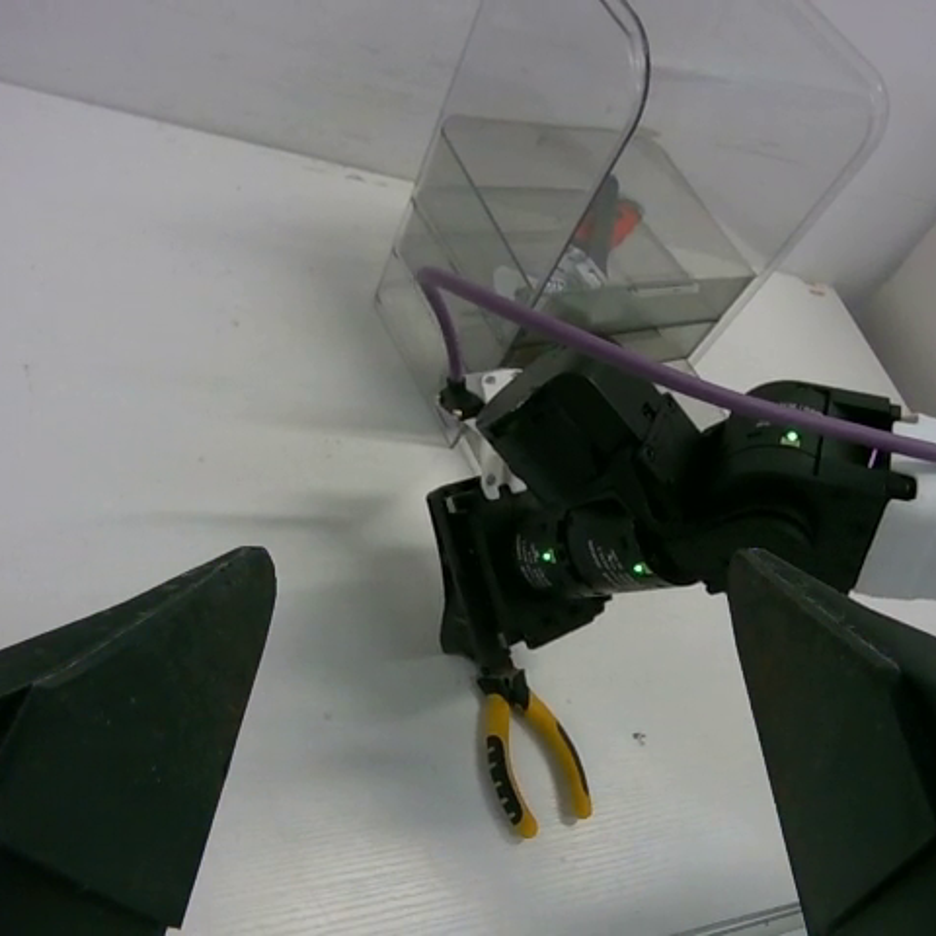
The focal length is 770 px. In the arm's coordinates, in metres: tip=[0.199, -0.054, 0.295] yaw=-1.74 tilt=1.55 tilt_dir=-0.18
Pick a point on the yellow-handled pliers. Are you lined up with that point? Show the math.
Yellow-handled pliers: pixel (506, 687)
Spot straight below the gripper: (266, 866)
Error right in the image ≈ 0.121 m
Error up in the image ≈ 0.109 m
Image right, in the arm's axes = (cos(yaw), sin(yaw)) = (cos(-1.74), sin(-1.74)) = (-0.168, -0.986)
Image up, in the arm's axes = (-sin(yaw), cos(yaw)) = (0.986, -0.168)
Move = error right * image right + error up * image up = 0.121 * (-0.168, -0.986) + 0.109 * (0.986, -0.168) = (0.087, -0.138) m
New position = tip + move = (0.199, -0.054) + (0.087, -0.138) = (0.286, -0.192) m
Length of the move = sqrt(0.087^2 + (-0.138)^2) = 0.163 m
Lined up (within 0.02 m)? 0.163 >= 0.02, so no
